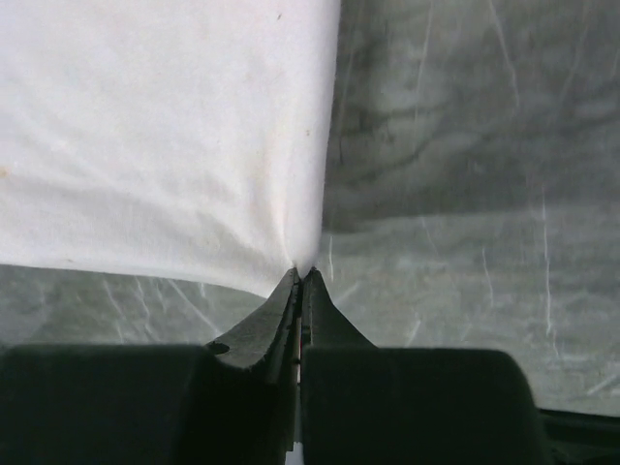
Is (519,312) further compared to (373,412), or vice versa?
(519,312)

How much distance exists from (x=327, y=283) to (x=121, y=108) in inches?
4.79

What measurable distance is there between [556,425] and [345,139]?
22.9 cm

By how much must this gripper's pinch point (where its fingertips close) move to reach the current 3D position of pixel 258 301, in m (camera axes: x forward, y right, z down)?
(0.080, -0.031, 0.024)

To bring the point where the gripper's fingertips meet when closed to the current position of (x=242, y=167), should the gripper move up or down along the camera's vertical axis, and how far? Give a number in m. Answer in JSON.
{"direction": "up", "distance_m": 0.041}

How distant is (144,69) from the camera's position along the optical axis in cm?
12.2

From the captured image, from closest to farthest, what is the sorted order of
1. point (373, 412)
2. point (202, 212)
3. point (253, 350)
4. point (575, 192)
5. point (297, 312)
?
point (373, 412) < point (253, 350) < point (297, 312) < point (575, 192) < point (202, 212)

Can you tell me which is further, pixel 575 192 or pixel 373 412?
pixel 575 192

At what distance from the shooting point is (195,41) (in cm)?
11.3

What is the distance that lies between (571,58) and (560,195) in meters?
0.05

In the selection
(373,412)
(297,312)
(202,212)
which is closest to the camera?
(373,412)

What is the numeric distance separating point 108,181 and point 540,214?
170mm

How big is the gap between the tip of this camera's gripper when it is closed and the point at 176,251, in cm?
5.8

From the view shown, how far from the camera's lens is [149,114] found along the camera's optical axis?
132mm

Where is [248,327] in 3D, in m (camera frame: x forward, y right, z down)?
(0.089, -0.016, 0.023)

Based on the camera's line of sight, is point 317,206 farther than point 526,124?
Yes

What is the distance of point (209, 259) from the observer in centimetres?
16.1

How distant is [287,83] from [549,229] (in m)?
0.11

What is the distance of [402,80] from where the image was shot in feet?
0.39

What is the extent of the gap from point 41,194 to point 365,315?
171 millimetres

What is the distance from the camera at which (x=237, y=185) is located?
0.455 ft

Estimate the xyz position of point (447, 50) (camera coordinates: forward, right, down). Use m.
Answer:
(0.110, 0.038, -0.052)

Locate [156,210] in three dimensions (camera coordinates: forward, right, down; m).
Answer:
(0.157, -0.067, -0.008)

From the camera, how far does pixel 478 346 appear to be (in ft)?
0.66

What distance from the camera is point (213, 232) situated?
154 millimetres

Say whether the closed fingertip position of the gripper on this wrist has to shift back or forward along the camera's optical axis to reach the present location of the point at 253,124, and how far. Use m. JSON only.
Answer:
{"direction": "back", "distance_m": 0.025}

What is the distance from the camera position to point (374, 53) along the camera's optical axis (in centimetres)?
11.6
